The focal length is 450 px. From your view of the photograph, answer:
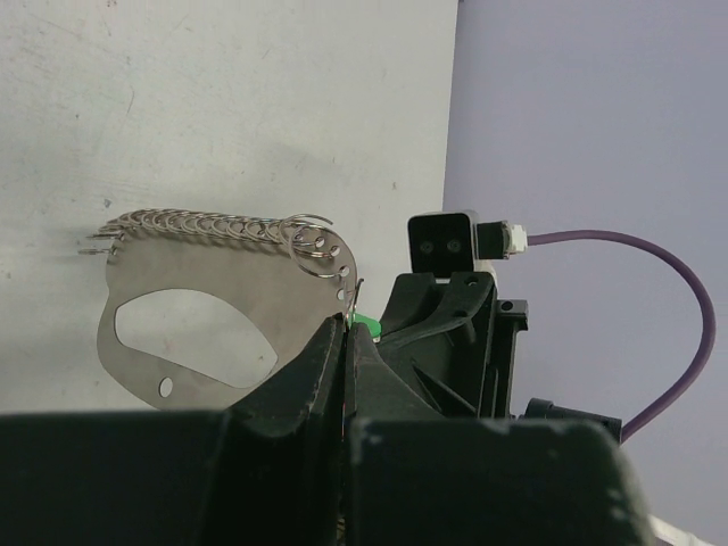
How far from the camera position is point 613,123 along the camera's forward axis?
68.0 cm

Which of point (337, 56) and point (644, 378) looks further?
point (644, 378)

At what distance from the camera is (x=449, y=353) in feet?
0.708

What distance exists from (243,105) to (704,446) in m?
0.728

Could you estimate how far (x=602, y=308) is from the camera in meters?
0.679

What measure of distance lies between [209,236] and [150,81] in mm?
169

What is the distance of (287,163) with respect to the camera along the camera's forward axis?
0.421 metres

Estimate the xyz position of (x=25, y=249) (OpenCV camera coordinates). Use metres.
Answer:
(-0.185, -0.016, 0.243)

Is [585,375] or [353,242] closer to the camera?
[353,242]

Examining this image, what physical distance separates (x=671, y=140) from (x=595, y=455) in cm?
77.7

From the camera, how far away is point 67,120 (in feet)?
0.844

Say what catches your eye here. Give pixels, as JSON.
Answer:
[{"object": "flat grey metal oblong keyring", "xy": [226, 264]}]

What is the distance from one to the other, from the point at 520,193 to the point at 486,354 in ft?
1.938

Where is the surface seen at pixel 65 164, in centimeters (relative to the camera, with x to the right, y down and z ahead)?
(-17.3, -6.6, 25.8)

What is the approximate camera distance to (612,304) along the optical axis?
672 mm

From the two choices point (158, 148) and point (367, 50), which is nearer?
point (158, 148)

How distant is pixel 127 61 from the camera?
0.935 ft

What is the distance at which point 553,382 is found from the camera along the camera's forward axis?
0.711 m
